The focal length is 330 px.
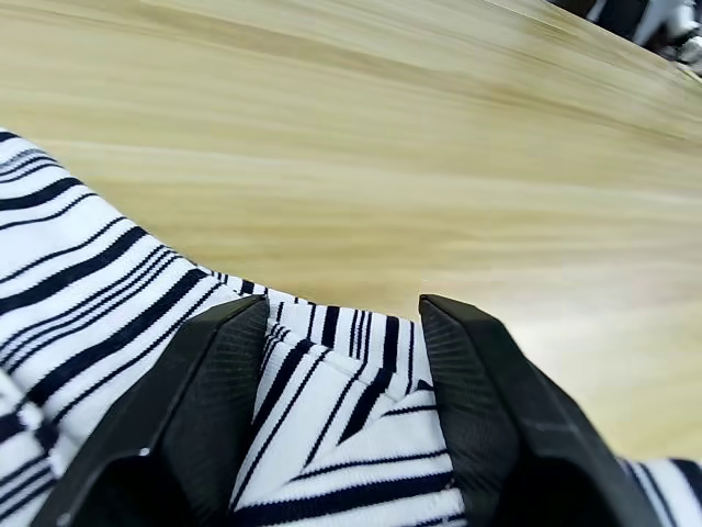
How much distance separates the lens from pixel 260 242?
12.2 cm

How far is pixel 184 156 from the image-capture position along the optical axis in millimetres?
136

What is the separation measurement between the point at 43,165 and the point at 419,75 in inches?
9.48

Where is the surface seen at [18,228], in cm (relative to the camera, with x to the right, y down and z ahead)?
(-9.2, -1.5, 9.1)

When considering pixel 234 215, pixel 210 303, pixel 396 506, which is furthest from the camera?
pixel 234 215

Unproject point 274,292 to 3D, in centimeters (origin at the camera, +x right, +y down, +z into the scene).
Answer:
(-2.5, 0.3, 10.8)

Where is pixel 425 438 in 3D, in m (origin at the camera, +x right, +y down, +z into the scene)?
(0.019, 0.038, 0.083)

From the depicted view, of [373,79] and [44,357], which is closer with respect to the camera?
[44,357]

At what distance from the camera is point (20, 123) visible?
0.386ft

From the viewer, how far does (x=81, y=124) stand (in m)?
0.127

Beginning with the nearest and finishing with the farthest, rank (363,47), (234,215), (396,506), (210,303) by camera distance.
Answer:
(396,506)
(210,303)
(234,215)
(363,47)

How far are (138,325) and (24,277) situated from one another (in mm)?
30

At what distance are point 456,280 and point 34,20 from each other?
23.5cm

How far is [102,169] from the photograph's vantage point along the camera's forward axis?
4.64 inches

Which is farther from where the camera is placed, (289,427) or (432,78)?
(432,78)

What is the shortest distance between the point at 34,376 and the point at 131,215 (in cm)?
5.6

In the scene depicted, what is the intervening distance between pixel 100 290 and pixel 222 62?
15.1 cm

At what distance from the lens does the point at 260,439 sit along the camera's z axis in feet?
0.263

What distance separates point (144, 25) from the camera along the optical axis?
176 millimetres

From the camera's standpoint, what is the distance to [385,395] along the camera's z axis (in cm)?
9.3

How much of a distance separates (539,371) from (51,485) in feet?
0.319

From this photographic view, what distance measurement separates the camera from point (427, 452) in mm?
80

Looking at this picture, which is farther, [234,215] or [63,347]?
[234,215]
